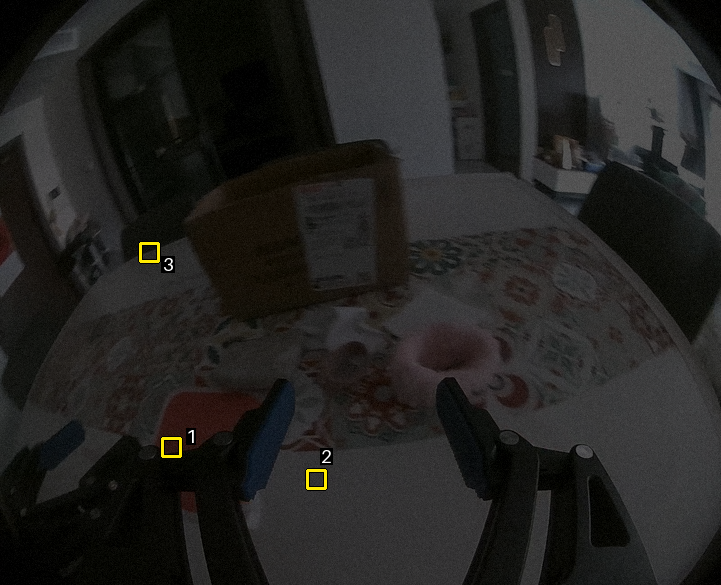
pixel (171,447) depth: 213 millimetres.
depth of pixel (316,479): 189 millimetres.
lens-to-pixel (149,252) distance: 677 millimetres.
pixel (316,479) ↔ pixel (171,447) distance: 167 millimetres.
